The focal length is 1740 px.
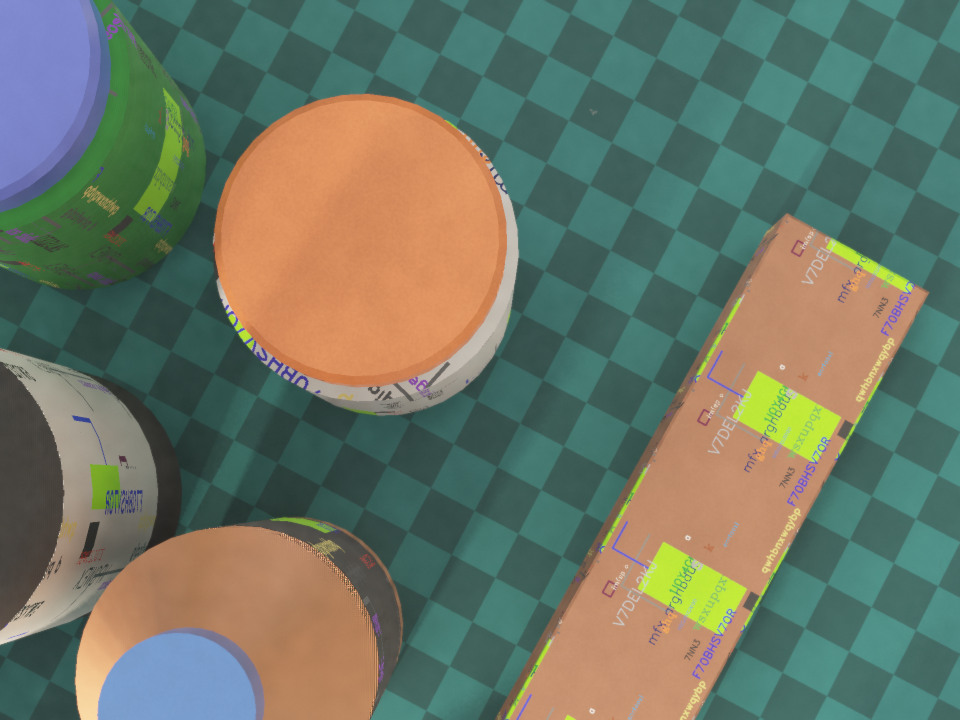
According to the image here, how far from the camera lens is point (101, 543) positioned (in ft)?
1.404

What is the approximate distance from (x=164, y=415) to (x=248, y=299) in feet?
0.407

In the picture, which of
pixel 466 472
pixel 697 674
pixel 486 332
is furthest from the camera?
pixel 466 472

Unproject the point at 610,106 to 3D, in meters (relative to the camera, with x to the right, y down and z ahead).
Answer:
(0.041, -0.079, 0.541)

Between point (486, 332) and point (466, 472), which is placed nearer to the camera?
point (486, 332)

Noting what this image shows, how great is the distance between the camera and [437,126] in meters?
0.424

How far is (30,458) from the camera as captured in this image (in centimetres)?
35.8

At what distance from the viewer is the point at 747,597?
0.492 meters

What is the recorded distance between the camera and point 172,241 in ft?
1.724

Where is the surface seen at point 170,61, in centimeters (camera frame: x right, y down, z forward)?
(-9.6, -9.3, 54.2)

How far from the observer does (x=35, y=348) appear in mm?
536

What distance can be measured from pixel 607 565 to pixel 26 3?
0.219 m

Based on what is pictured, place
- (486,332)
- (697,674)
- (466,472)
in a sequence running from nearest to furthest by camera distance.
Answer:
(486,332)
(697,674)
(466,472)

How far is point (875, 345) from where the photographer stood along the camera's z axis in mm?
497

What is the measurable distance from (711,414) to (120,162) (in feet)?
0.590

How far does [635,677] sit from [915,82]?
20.4 centimetres

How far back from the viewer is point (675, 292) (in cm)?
53.6

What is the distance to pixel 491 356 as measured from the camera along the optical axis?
520 millimetres

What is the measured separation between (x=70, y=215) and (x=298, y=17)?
0.465 feet

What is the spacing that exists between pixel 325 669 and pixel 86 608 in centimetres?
12.4

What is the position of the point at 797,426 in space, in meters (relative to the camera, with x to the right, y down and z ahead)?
(0.090, 0.019, 0.495)

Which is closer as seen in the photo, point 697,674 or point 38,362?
point 38,362

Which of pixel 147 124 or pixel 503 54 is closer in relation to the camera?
pixel 147 124
